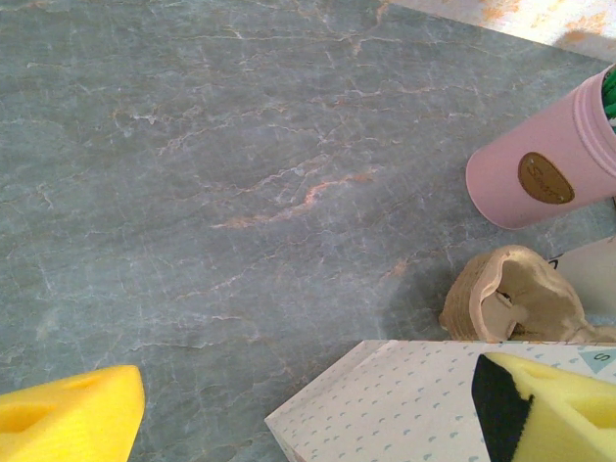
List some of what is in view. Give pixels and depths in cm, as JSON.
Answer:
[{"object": "loose pulp carrier", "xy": [512, 299], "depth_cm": 36.7}]

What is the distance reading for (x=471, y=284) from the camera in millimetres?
323

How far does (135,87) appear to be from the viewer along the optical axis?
1.158 feet

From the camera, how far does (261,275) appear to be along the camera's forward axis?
34.0 cm

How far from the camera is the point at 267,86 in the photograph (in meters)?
0.397

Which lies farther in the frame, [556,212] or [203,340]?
[556,212]

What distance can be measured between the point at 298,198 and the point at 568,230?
0.344 metres

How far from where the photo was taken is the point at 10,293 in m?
0.279

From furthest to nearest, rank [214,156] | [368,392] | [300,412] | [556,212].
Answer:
[556,212] > [214,156] > [300,412] > [368,392]

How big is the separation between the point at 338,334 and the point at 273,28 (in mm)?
330

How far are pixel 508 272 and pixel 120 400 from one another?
1.140 ft

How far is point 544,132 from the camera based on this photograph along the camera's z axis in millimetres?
346

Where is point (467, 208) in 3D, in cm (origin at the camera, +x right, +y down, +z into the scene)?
(17.8, -2.5, 43.2)

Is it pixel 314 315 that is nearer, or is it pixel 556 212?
pixel 314 315

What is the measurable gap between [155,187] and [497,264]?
0.986 feet

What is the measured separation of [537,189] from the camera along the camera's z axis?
0.367 meters

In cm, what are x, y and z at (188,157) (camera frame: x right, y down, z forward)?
(-10.9, -6.8, 35.0)

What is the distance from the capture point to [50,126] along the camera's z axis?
0.320 metres
